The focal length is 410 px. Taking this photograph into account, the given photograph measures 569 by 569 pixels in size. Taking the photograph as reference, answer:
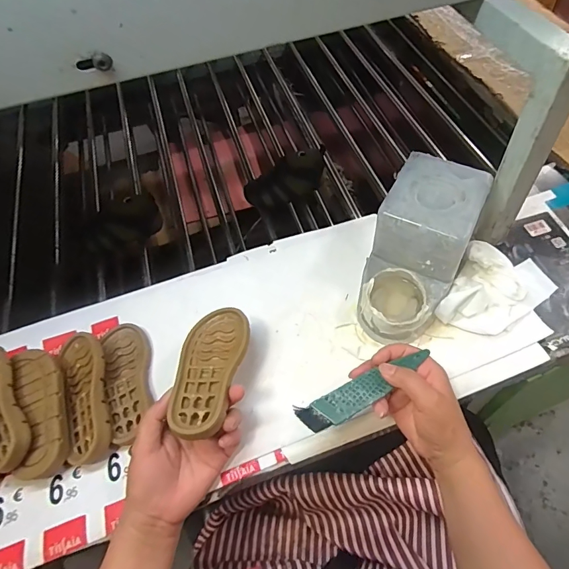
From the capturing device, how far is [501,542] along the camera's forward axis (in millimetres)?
343

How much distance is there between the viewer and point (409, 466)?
1.773ft

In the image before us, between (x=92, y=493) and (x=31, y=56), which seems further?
(x=92, y=493)

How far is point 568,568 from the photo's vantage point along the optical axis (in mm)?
987

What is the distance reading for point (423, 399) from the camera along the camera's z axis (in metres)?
0.37

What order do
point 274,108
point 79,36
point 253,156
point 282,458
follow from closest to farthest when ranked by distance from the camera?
point 79,36
point 282,458
point 274,108
point 253,156

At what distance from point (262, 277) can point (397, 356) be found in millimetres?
222

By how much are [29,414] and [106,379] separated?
0.08 meters

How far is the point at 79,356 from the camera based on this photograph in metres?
0.51

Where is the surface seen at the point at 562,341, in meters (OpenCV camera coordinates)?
(0.325, 0.067, 0.458)

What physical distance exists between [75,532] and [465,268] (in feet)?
1.68

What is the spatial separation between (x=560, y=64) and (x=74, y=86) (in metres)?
0.41

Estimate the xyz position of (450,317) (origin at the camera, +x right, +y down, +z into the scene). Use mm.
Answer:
(196, 38, 470)

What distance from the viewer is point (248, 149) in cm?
137.4

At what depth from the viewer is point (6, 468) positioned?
0.43 metres

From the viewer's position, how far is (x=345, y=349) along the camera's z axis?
1.598 feet

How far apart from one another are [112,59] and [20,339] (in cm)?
39.0

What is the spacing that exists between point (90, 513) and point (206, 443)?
0.13 metres

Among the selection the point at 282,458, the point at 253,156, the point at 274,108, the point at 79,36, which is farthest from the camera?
the point at 253,156

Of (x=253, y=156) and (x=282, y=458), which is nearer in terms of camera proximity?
(x=282, y=458)

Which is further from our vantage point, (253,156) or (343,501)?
(253,156)

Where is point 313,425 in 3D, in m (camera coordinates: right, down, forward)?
(0.029, 0.131, 0.389)

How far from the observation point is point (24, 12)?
30.4cm
